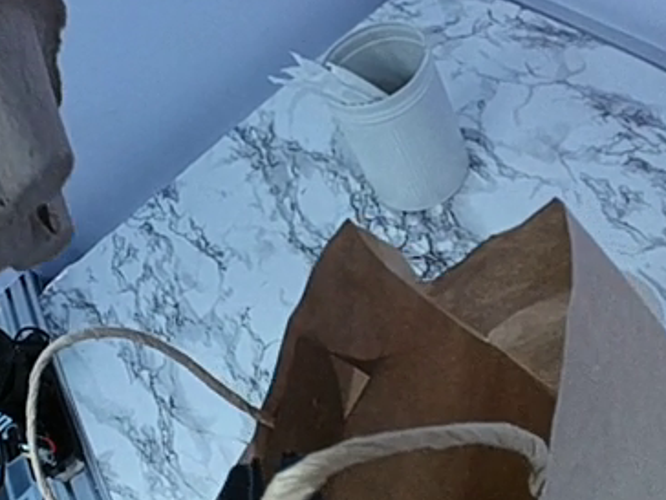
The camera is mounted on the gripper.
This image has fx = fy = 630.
Query: Which of pixel <557, 173> or pixel <200, 286> is the shorter distance from the camera?
Result: pixel <557, 173>
Query: what's the real distance pixel <149, 413> to pixel <174, 277>
Give it in millimetres. Don't use digits.
Result: one hundred sixty-two millimetres
Query: Tell me if pixel <229, 314> is beyond 400 millimetres from the camera.
Result: yes
Query: If I drew a straight line from pixel <229, 314> to pixel <123, 19>, how long would it be (millimetres)? Don't use digits.
Result: three hundred sixty-five millimetres
Query: Guess how far pixel <149, 413> is from the lens. Give it in millimetres. Don't use digits.
Result: six hundred eleven millimetres
Query: Using depth, how far is pixel <200, 286> from pixel <557, 173> (millimetres)? Don't use digits.
Result: three hundred eighty-eight millimetres
Query: Depth estimate for pixel <472, 63>, please. Give it in millimetres. Don't use digits.
Result: six hundred ninety-seven millimetres
